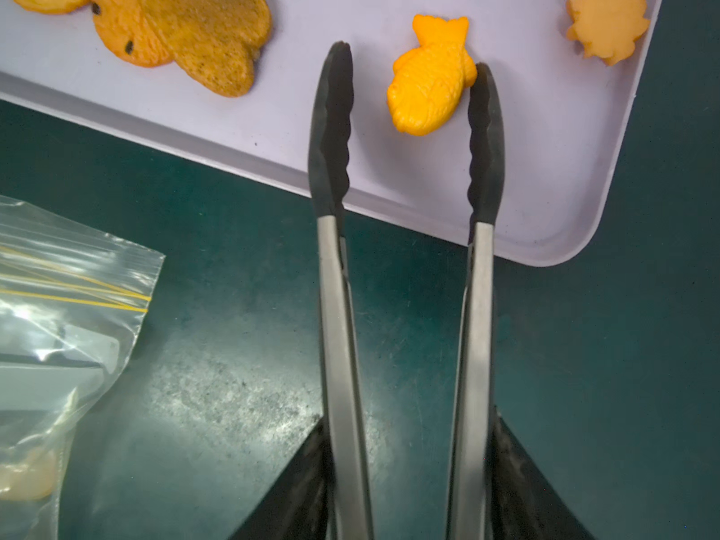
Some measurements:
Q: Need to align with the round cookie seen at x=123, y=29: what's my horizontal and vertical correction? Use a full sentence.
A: In the wrist camera view, aligning the jaws with the round cookie seen at x=123, y=29 takes a move of 13.3cm left and 11.6cm up.
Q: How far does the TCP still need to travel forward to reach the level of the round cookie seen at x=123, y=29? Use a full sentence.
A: Measured along the approach axis, the fingertips are short of the round cookie seen at x=123, y=29 by 10.7cm.
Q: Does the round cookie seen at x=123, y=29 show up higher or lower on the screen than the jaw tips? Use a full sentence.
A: The round cookie seen at x=123, y=29 is higher in the picture.
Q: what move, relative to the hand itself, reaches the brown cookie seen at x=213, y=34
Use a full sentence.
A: Along the gripper's own axes, the brown cookie seen at x=213, y=34 is offset from the fingertips by 9.1cm left, 11.4cm up and 10.7cm forward.
